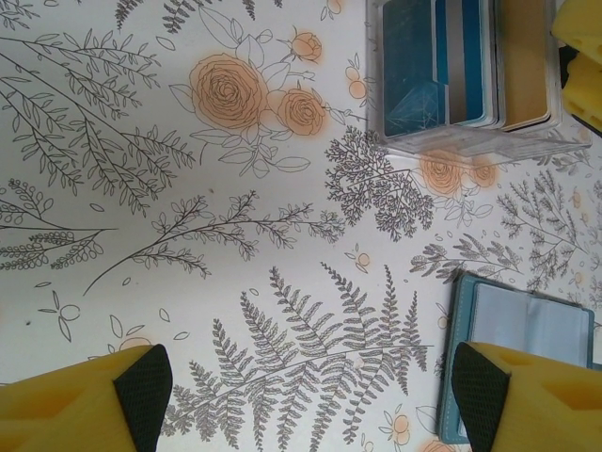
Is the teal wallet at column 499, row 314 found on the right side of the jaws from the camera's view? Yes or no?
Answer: Yes.
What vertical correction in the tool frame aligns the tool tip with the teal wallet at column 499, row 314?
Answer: The gripper should go 0.088 meters down.
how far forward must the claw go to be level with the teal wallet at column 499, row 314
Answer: About 0.124 meters, forward only.
